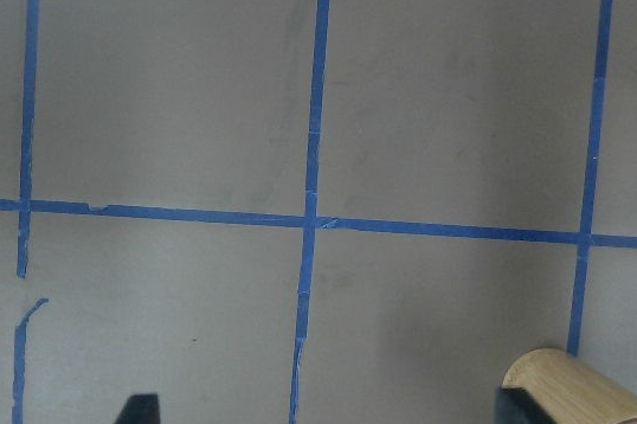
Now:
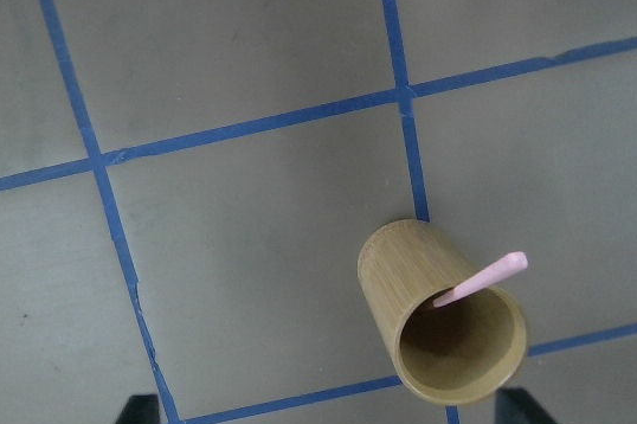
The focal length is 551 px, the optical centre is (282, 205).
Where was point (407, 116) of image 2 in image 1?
[582, 259]
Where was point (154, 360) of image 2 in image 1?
[293, 416]
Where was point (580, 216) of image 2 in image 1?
out of view
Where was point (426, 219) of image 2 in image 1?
[575, 354]
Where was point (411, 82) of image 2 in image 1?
[593, 231]
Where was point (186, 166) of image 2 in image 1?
[383, 247]
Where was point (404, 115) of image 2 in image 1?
[580, 257]
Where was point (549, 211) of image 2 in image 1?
out of view
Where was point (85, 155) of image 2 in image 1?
[302, 214]
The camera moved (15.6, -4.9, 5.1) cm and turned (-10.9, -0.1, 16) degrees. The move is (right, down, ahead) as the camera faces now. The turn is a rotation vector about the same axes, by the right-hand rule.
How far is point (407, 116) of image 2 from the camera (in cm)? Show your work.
In image 1: (582, 259)
Lens distortion: small
Without the rotation = (582, 259) rotated by (10.9, 0.1, -16) degrees = (576, 69)
Parallax in x = 576 - 407 = 169 px
Pixels from centre = 576 - 282 = 294 px
Depth = (focal length * move right - pixels from centre * move ahead) / parallax = (551 * 15.6 - 294 * 5.1) / 169 = (8595.6 - 1499.4) / 169 = 7096.2 / 169 = 42.0 cm
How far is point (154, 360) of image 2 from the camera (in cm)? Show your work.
In image 1: (293, 416)
Lens distortion: small
Without the rotation = (293, 416) rotated by (10.9, 0.1, -16) degrees = (334, 293)
Parallax in x = 334 - 154 = 180 px
Pixels from centre = 334 - 282 = 52 px
Depth = (focal length * move right - pixels from centre * move ahead) / parallax = (551 * 15.6 - 52 * 5.1) / 180 = (8595.6 - 265.2) / 180 = 8330.4 / 180 = 46.3 cm
